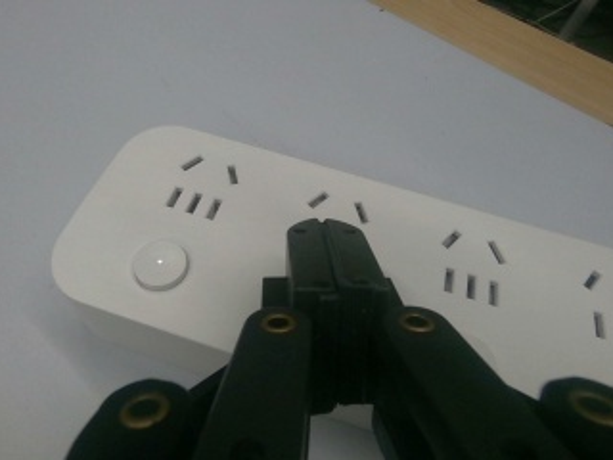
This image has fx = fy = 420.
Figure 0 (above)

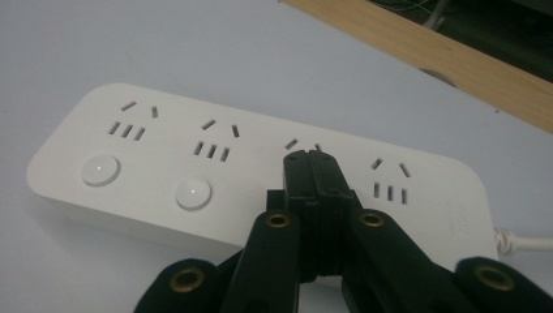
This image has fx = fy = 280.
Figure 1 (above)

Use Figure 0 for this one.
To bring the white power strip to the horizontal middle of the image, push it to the left.
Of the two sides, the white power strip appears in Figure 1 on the left.
